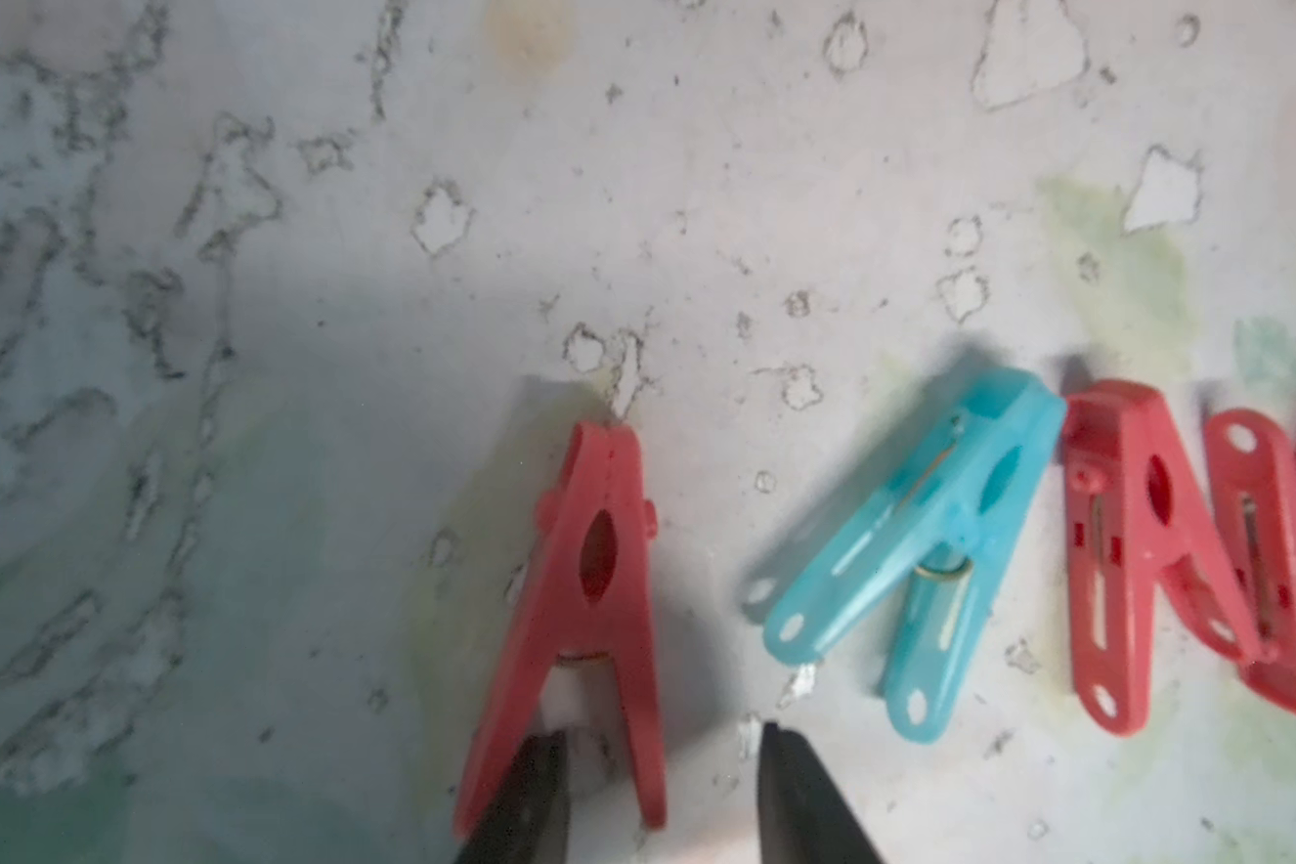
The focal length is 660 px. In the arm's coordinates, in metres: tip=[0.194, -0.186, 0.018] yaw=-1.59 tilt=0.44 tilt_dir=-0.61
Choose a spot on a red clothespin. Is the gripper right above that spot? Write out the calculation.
Red clothespin: pixel (1143, 534)
Spot straight below the gripper: (661, 730)
Offset right in the image ≈ 0.079 m
Offset up in the image ≈ 0.024 m
Image right, in the arm's axes = (cos(yaw), sin(yaw)) = (cos(-1.59), sin(-1.59)) = (-0.019, -1.000)
Image up, in the arm's axes = (-sin(yaw), cos(yaw)) = (1.000, -0.019)
Move = offset right × image right + offset up × image up = 0.079 × (-0.019, -1.000) + 0.024 × (1.000, -0.019) = (0.022, -0.079) m
Target = tip + move = (0.194, -0.186) + (0.022, -0.079) = (0.216, -0.265) m
Distance to move = √(0.022² + (-0.079)²) = 0.082 m
Lined up (within 0.02 m)? 0.082 ≥ 0.02, so no
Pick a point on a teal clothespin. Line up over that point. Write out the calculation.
Teal clothespin: pixel (933, 530)
Spot straight below the gripper: (661, 730)
Offset right in the image ≈ 0.040 m
Offset up in the image ≈ 0.027 m
Image right, in the arm's axes = (cos(yaw), sin(yaw)) = (cos(-1.59), sin(-1.59)) = (-0.019, -1.000)
Image up, in the arm's axes = (-sin(yaw), cos(yaw)) = (1.000, -0.019)
Move = offset right × image right + offset up × image up = 0.040 × (-0.019, -1.000) + 0.027 × (1.000, -0.019) = (0.026, -0.041) m
Target = tip + move = (0.194, -0.186) + (0.026, -0.041) = (0.220, -0.227) m
Distance to move = √(0.026² + (-0.041)²) = 0.049 m
Lined up before moving (within 0.02 m)? 0.049 ≥ 0.02, so no
